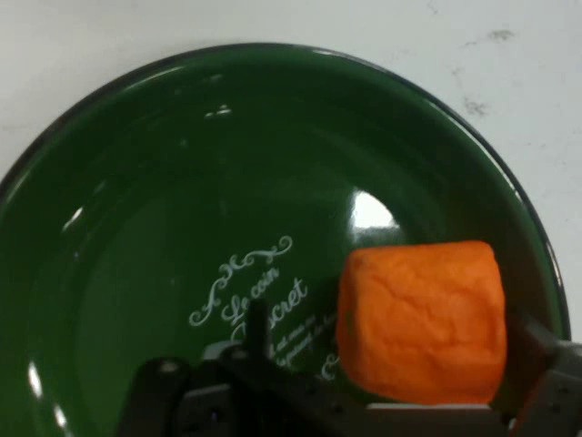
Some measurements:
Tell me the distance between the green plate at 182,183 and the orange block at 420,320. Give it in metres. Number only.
0.121
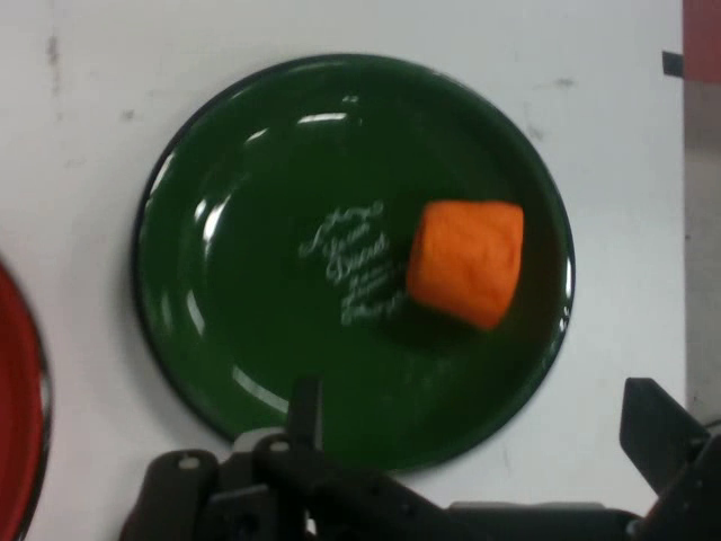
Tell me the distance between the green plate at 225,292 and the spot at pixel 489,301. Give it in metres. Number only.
0.137
